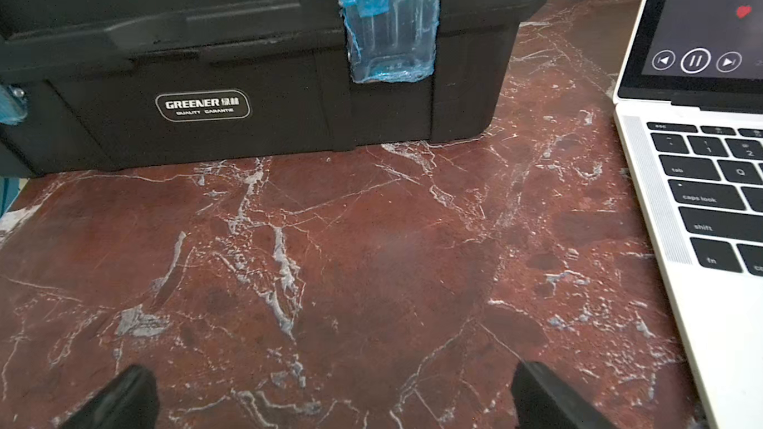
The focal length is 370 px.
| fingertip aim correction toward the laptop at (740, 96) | 26 cm to the right, 2 cm up |
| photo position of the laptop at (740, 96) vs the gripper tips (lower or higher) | higher |
